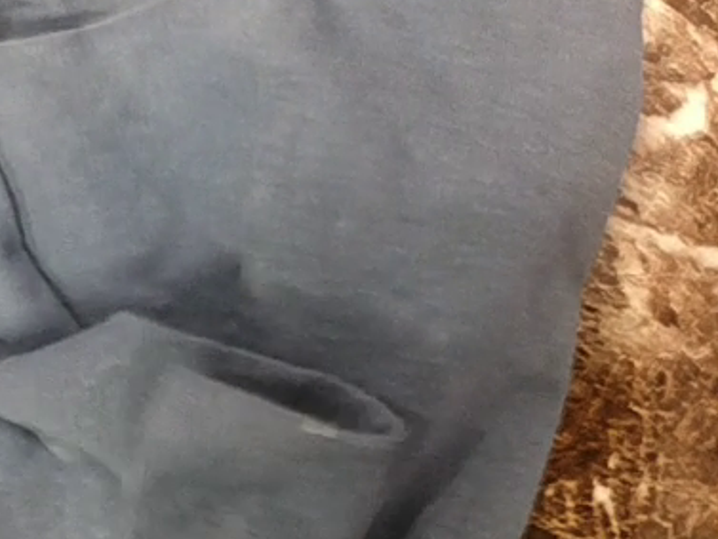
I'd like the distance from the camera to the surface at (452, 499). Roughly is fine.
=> 11 centimetres
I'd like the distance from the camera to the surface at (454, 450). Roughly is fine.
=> 11 centimetres
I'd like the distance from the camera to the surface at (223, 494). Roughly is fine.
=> 10 centimetres
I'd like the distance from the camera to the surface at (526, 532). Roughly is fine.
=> 11 centimetres
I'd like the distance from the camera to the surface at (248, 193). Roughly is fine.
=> 11 centimetres
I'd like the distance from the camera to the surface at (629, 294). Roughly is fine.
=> 12 centimetres
